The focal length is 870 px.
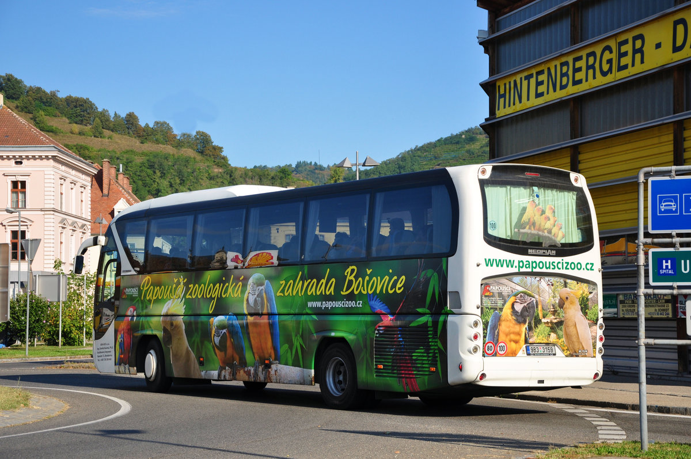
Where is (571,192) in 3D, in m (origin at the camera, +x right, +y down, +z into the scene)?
(3.53, -0.57, 13.61)

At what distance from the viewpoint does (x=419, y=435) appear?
34.9ft

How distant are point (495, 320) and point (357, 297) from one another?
2532 mm

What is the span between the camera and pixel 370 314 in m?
13.8

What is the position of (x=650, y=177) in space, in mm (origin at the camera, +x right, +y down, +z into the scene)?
(3203, -543, 9148)

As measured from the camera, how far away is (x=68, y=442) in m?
10.4

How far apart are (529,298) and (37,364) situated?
21947 millimetres

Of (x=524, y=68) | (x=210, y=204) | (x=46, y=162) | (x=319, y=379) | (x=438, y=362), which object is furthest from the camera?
(x=46, y=162)

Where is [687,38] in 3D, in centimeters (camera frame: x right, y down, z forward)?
(716, -399, 1828)

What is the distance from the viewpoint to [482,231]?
12.5 meters

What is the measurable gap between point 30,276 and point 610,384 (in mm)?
24261

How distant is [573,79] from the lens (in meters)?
21.6

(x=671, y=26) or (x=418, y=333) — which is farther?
(x=671, y=26)

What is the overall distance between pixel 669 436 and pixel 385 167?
60.6 m

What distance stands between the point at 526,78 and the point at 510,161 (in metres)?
2.30

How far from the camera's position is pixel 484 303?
12.4m

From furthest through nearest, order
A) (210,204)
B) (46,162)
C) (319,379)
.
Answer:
(46,162) → (210,204) → (319,379)

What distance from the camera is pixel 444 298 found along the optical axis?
41.2 feet

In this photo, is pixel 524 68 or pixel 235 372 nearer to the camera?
pixel 235 372

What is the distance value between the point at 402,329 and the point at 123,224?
9.20 metres

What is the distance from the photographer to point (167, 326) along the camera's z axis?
18422 mm

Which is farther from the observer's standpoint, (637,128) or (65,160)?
(65,160)

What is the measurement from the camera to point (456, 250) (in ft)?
40.8
